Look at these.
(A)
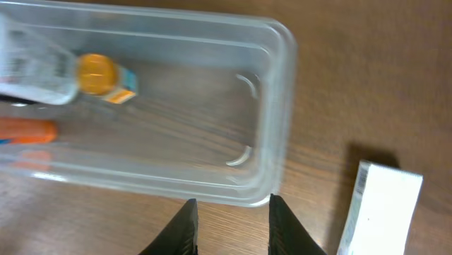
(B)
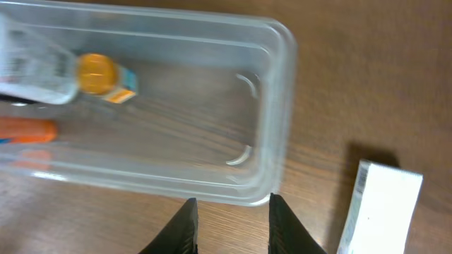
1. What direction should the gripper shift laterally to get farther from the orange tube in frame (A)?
right
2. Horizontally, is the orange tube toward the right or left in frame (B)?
left
